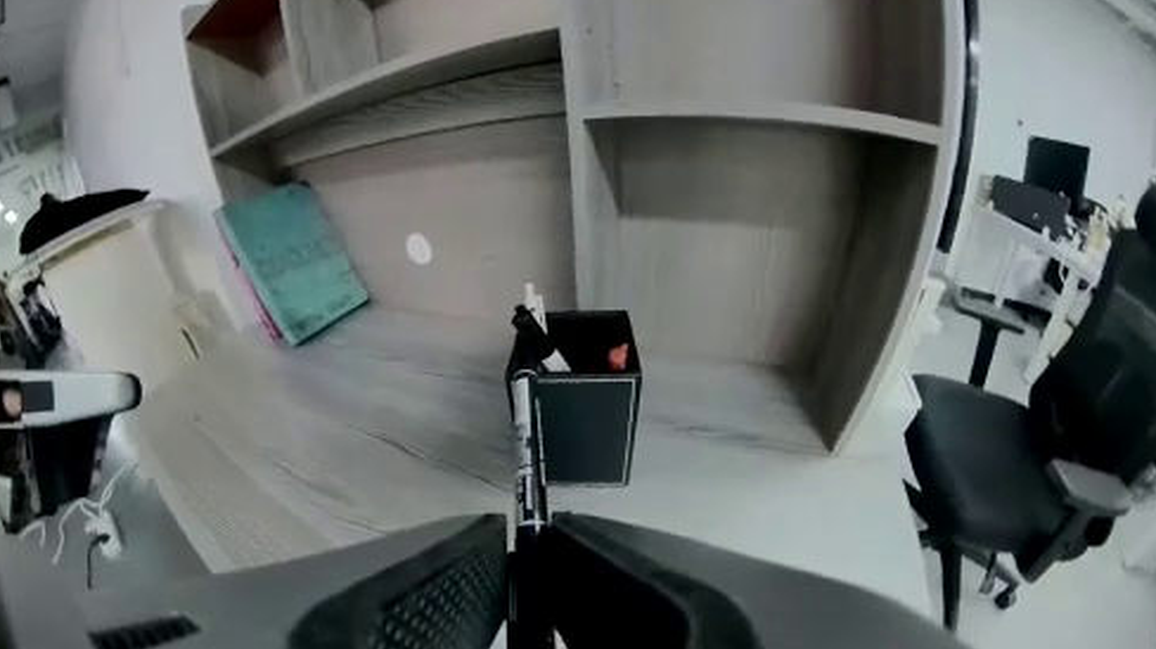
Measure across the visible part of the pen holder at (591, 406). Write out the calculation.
Physical size ≈ 13.7 cm
Opposite edges: (588, 311), (588, 484)
Size in the image = 484 - 311 = 173 px
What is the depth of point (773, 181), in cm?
28.8
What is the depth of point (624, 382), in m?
0.216
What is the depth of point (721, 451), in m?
0.291
